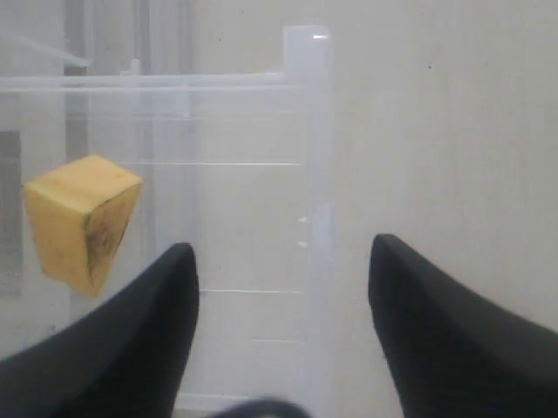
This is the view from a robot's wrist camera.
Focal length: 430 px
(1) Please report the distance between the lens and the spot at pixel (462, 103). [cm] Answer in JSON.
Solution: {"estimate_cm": 34}
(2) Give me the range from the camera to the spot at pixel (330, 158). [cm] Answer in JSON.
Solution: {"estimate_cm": 36}
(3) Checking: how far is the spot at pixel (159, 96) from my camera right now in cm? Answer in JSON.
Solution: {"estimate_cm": 34}
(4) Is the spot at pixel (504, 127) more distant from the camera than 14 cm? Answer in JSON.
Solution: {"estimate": true}
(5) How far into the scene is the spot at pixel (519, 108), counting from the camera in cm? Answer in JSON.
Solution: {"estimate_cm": 33}
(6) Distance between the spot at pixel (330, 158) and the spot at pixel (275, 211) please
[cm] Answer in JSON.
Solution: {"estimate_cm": 7}
